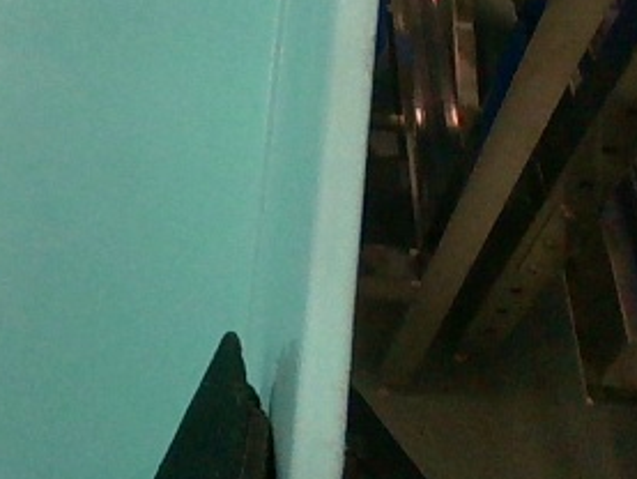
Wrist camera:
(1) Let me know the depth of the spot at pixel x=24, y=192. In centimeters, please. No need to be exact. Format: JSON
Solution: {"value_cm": 17}
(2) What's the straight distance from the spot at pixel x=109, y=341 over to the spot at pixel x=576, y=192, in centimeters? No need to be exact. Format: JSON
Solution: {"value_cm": 67}
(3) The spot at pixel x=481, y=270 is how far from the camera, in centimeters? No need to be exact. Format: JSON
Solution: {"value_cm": 92}
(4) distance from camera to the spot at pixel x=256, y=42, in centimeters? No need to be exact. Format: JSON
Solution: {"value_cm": 18}
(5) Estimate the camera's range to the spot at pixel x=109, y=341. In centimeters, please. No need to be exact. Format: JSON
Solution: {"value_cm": 17}
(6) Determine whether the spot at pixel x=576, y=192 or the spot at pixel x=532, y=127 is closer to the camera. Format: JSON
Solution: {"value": "spot at pixel x=532, y=127"}
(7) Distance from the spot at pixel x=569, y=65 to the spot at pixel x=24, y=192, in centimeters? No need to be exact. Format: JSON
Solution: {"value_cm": 51}
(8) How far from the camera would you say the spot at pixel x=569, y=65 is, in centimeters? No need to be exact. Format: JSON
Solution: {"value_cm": 62}
